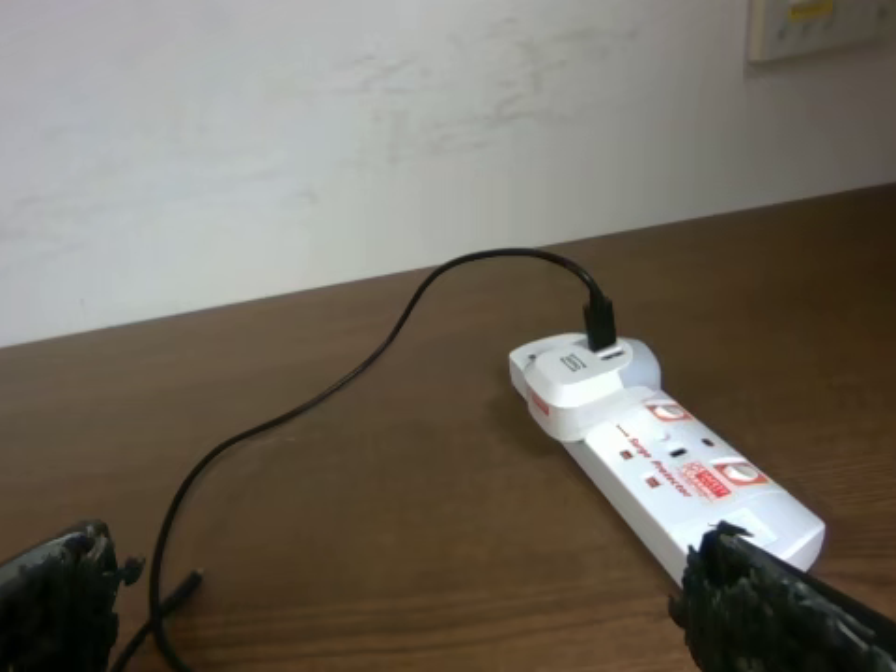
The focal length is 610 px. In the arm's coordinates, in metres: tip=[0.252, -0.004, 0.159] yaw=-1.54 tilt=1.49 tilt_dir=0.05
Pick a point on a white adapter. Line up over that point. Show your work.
White adapter: at (672, 476)
Going straight down, the gripper lands: below the image
Offset right in the image ≈ 0.099 m
Offset up in the image ≈ 0.157 m
Image right, in the arm's axes = (cos(yaw), sin(yaw)) = (cos(-1.54), sin(-1.54)) = (0.031, -1.000)
Image up, in the arm's axes = (-sin(yaw), cos(yaw)) = (1.000, 0.031)
Move = offset right × image right + offset up × image up = 0.099 × (0.031, -1.000) + 0.157 × (1.000, 0.031) = (0.160, -0.094) m
New position = tip + move = (0.252, -0.004) + (0.160, -0.094) = (0.412, -0.098) m
Distance to move = √(0.160² + (-0.094)²) = 0.186 m
Lined up before the move (within 0.02 m)? 0.186 ≥ 0.02, so no
